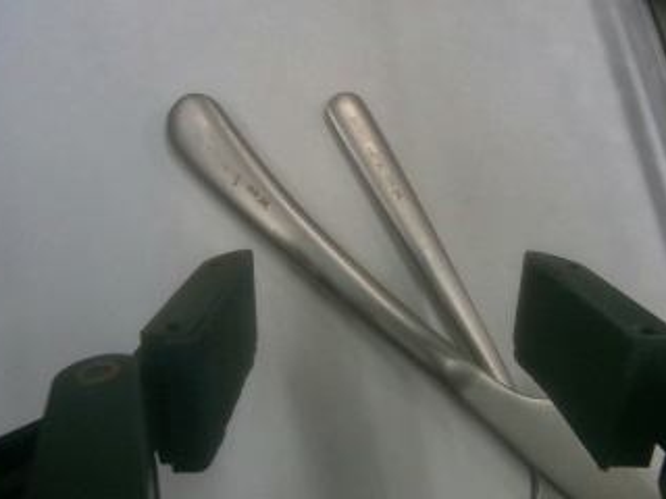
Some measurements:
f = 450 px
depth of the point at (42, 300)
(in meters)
roughly 0.121 m

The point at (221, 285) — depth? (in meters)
roughly 0.084 m

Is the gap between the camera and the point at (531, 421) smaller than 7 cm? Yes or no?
no

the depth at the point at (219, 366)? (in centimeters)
roughly 7.8 cm

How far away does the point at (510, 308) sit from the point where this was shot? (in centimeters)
roughly 14.1 cm

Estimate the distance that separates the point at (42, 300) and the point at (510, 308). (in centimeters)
roughly 13.5 cm

